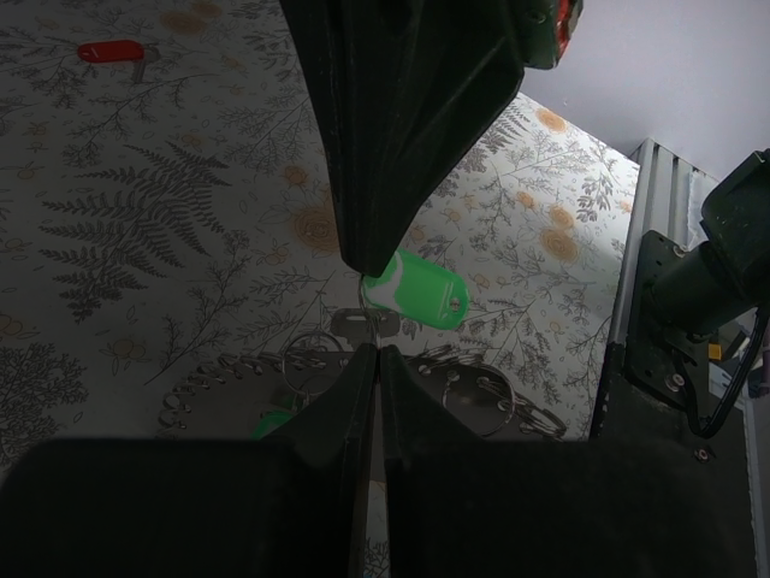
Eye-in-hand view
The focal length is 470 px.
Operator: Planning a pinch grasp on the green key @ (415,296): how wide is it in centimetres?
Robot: That'd be about 2 centimeters.
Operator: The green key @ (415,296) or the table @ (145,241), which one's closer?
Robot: The green key, by the look of it.
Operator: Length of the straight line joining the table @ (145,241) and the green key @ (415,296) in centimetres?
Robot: 21 centimeters
